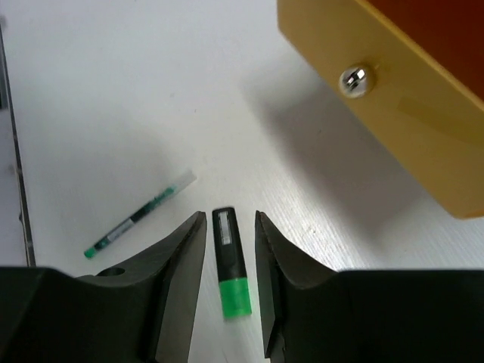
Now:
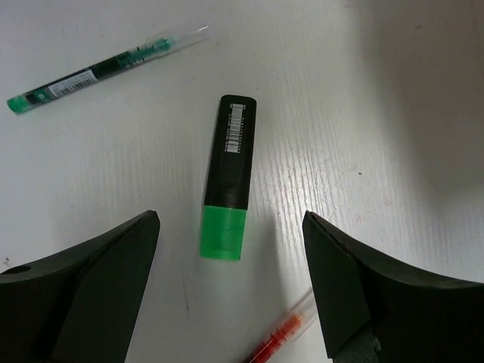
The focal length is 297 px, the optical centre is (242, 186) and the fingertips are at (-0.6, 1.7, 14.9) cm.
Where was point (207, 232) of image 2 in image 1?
[225, 300]
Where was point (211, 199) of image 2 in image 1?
[221, 277]
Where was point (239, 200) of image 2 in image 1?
[239, 272]
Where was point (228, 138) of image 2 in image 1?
[222, 236]
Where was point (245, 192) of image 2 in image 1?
[242, 265]
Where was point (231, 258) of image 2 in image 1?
[246, 312]
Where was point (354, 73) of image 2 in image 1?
[289, 171]
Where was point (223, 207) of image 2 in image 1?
[231, 280]
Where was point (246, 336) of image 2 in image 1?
out of view
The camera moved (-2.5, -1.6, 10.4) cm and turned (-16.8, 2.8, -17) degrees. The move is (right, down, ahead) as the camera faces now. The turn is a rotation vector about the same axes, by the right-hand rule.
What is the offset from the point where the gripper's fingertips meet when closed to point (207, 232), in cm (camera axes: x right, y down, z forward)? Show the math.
Same point in image 1: (225, 300)
Lens distortion: small
Without the rotation = (225, 300) rotated by (16.8, -2.8, 17) degrees = (194, 198)
Shift in y = 198 - 232 = -34 px
Pixels from centre = 198 - 186 = 12 px
Depth = (focal length * move down - pixels from centre * move ahead) / shift = (297 * (-1.6) - 12 * 10.4) / (-34) = (-475.2 - 124.8) / (-34) = -600 / (-34) = 17.6 cm
Right of the camera = (x - centre x) * depth / focal length = (207 - 242) * 17.6 / 297 = -2.1 cm
Down from the camera = (y - centre y) * depth / focal length = (232 - 186) * 17.6 / 297 = 2.7 cm
From the fingertips = (right, down, depth) - fingertips = (-2.1, 2.7, 17.6) - (-0.6, 1.7, 14.9) = (-1.5, 1.0, 2.7) cm
Would the fingertips close on that exact spot? no
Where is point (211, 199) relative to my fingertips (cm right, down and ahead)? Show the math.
Same point in image 1: (221, 277)
Lens distortion: small
Without the rotation = (221, 277) rotated by (16.8, -2.8, 17) degrees = (195, 177)
Shift in y = 177 - 199 = -22 px
Pixels from centre = 177 - 186 = -9 px
Depth = (focal length * move down - pixels from centre * move ahead) / shift = (297 * (-1.6) - (-9) * 10.4) / (-22) = (-475.2 - (-93.6)) / (-22) = -381.6 / (-22) = 17.3 cm
Right of the camera = (x - centre x) * depth / focal length = (211 - 242) * 17.3 / 297 = -1.8 cm
Down from the camera = (y - centre y) * depth / focal length = (199 - 186) * 17.3 / 297 = 0.8 cm
From the fingertips = (right, down, depth) - fingertips = (-1.8, 0.8, 17.3) - (-0.6, 1.7, 14.9) = (-1.2, -0.9, 2.4) cm
Would the fingertips close on that exact spot? no
